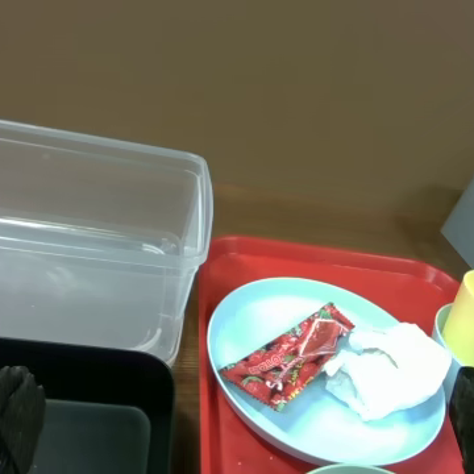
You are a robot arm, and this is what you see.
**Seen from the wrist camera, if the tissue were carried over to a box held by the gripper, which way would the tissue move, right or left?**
Left

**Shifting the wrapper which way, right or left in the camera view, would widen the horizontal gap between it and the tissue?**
Left

